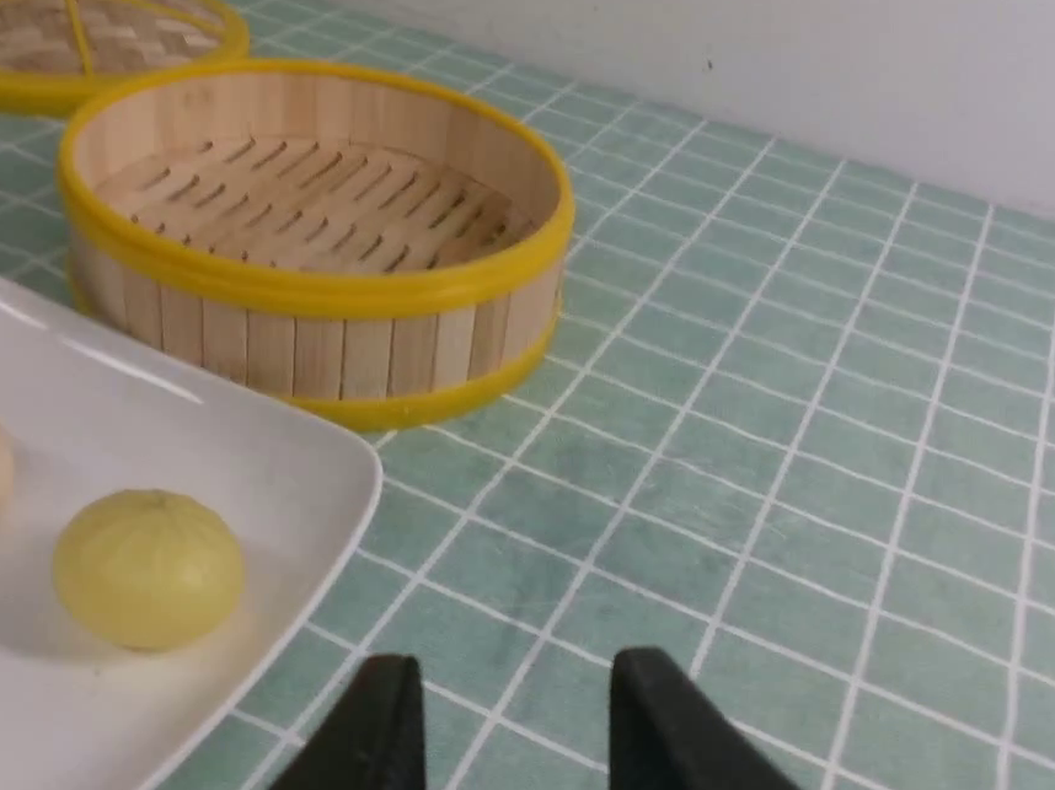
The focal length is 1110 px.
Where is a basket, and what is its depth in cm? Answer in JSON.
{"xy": [317, 207], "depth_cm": 54.5}
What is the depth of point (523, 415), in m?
0.475
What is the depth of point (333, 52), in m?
0.796
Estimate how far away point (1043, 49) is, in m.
0.669
